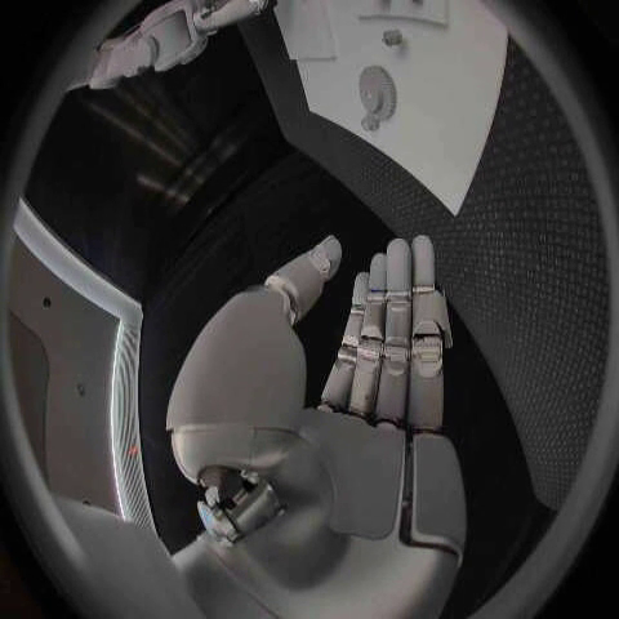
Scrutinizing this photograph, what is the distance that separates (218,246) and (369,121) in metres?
1.404

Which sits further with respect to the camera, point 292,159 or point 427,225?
point 292,159

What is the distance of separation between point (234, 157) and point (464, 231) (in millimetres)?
1734

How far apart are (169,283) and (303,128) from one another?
5.333ft

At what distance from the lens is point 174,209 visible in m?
1.210

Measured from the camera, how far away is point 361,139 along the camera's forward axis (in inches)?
10.09

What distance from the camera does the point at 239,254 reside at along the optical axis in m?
1.199

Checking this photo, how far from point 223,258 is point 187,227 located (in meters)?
0.652

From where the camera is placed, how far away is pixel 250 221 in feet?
4.215

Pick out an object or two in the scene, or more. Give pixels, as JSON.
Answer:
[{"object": "board", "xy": [437, 116]}]

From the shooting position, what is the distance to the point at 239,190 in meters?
1.483

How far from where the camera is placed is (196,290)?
1.205 metres

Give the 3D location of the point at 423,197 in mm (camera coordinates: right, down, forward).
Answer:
(165, -136, 212)

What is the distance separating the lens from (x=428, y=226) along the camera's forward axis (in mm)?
236

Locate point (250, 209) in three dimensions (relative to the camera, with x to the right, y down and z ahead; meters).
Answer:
(-0.515, -0.682, 1.333)

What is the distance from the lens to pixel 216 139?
1057mm

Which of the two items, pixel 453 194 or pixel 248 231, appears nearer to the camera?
pixel 453 194

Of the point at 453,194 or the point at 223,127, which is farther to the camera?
the point at 223,127
